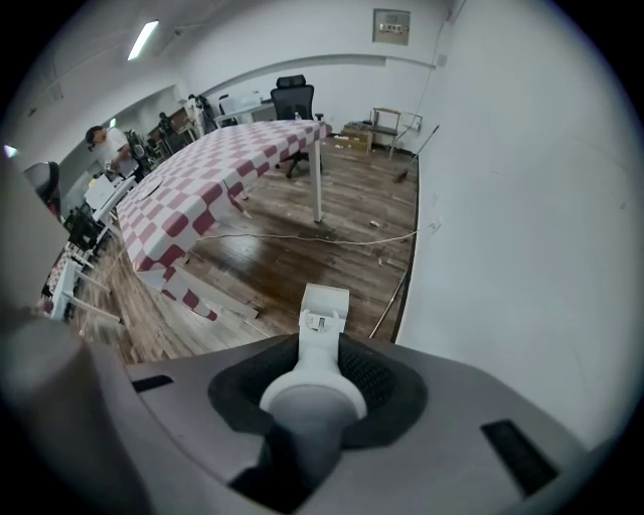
[request] Q: distance between the surface at (294, 216) and the surface at (291, 291)? Roughly is fine.
[reply] Roughly 27 in.
[request] From where this photo was taken, how far away is the surface at (388, 270)? Roughly is fine.
[reply] Roughly 40 in.
[request] Identify the one closer to the camera: the surface at (218, 212) or the surface at (294, 216).
[reply] The surface at (218, 212).
